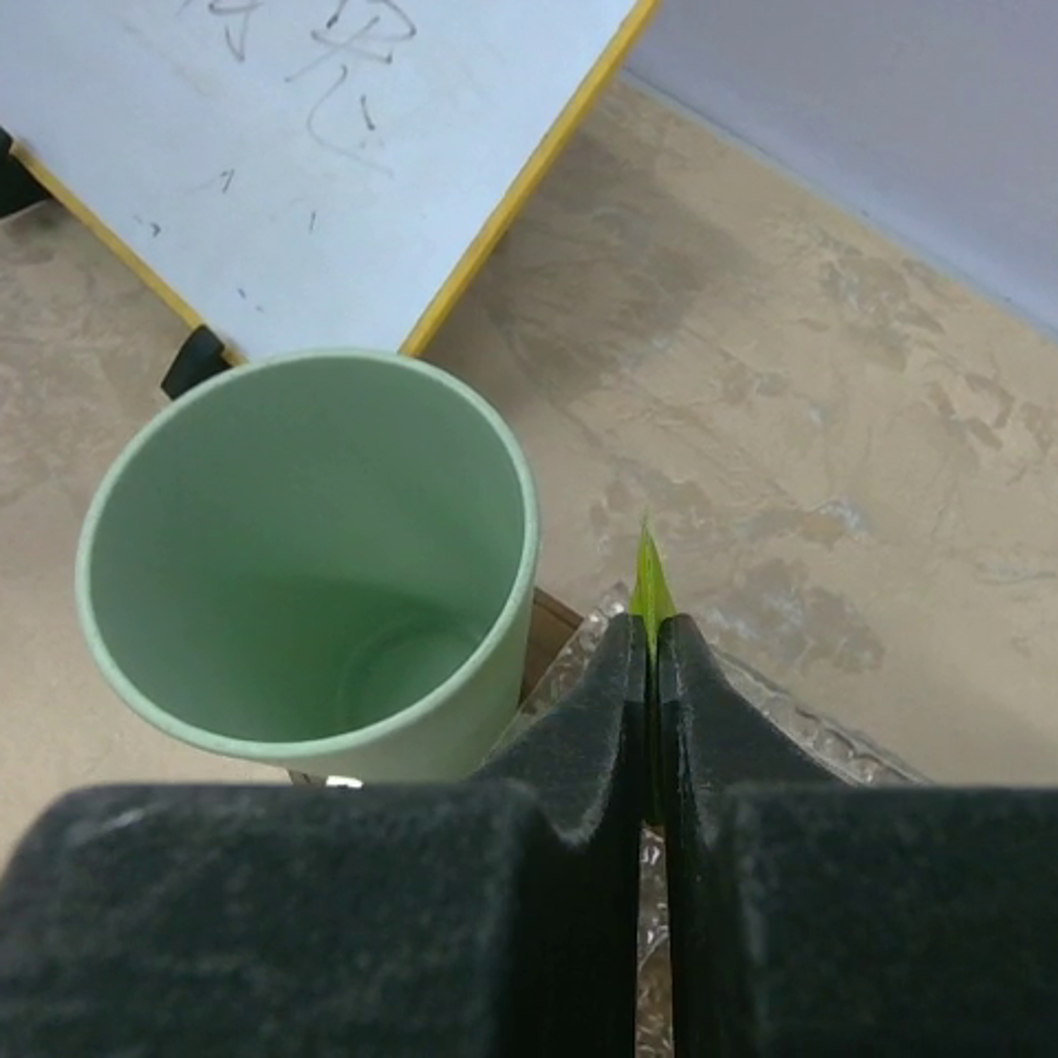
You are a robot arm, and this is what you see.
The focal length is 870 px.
The physical width of the green cup comes out to 8.6 cm.
The camera sees the green cup at a depth of 23.1 cm.
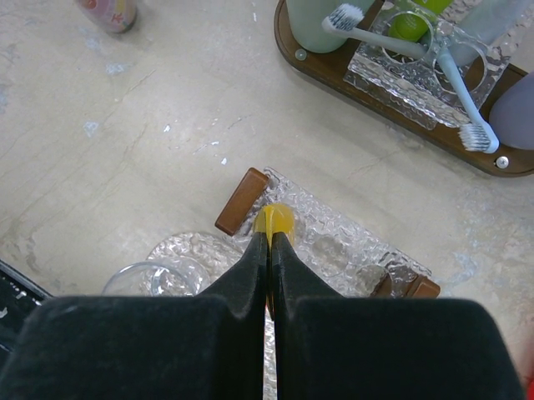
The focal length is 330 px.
The physical width of the brown end block at pixel (254, 181) comes out to 1.8 cm.
The camera sees the toothbrush at pixel (340, 24) at a depth of 18.1 cm.
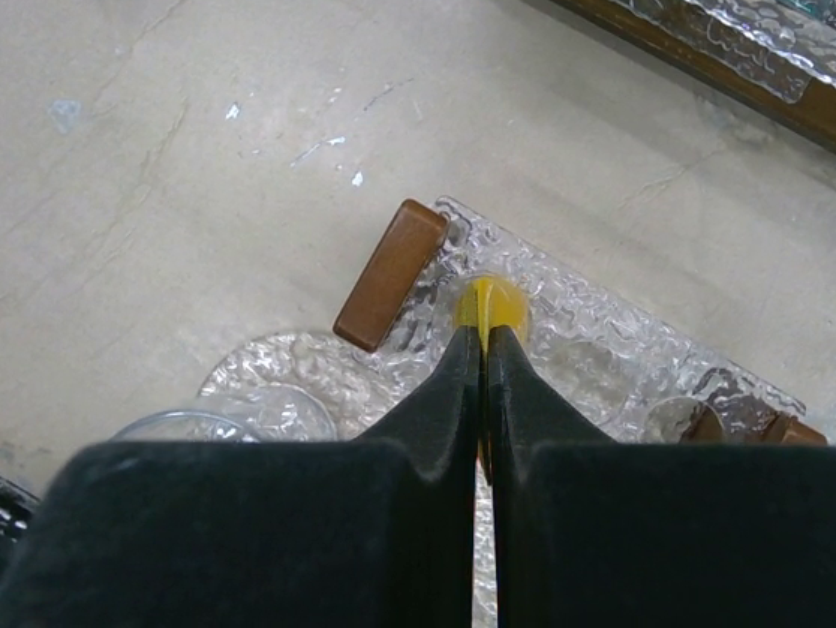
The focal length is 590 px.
The camera sees the brown end block at pixel (411, 242) at a depth of 22.0 cm.
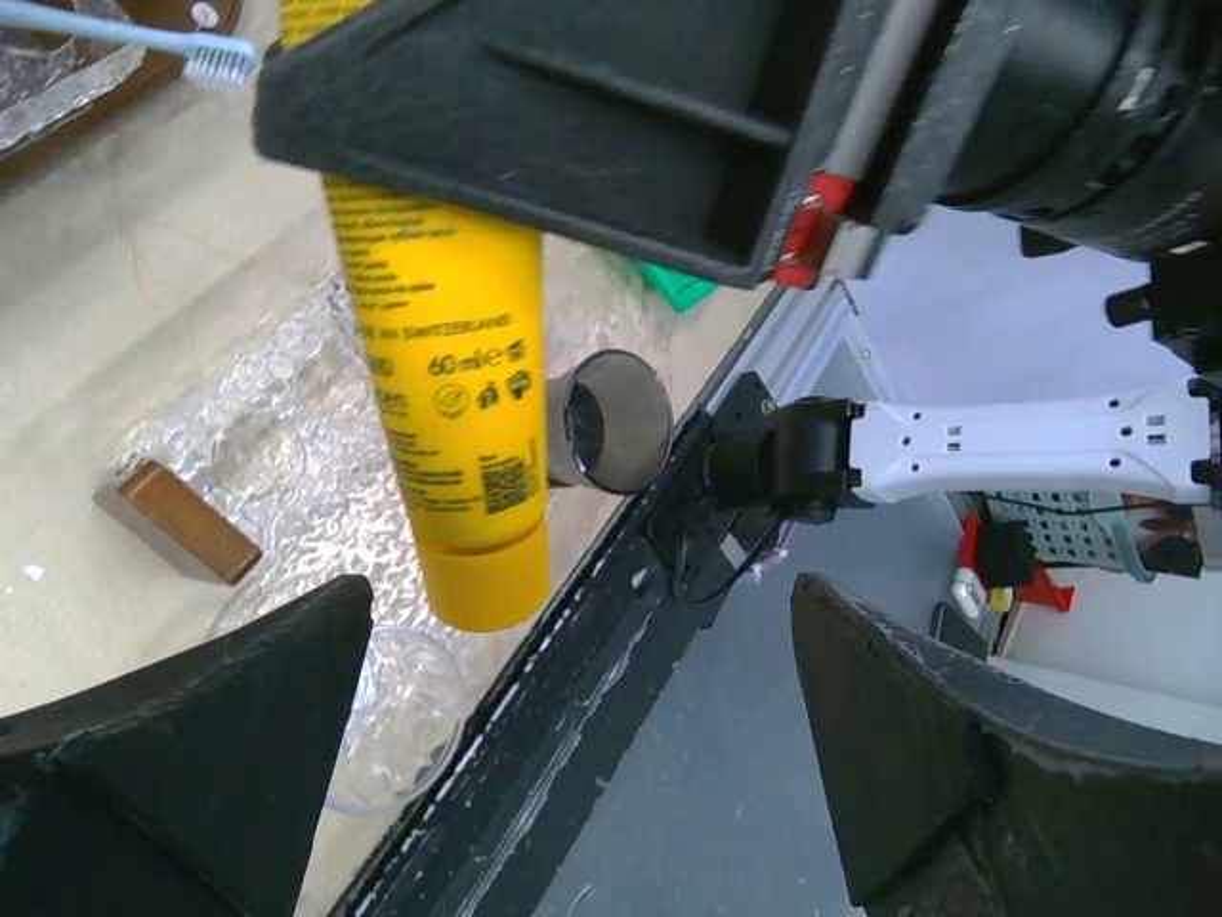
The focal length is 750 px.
The camera sees the toothbrush at a depth of 25.2 cm.
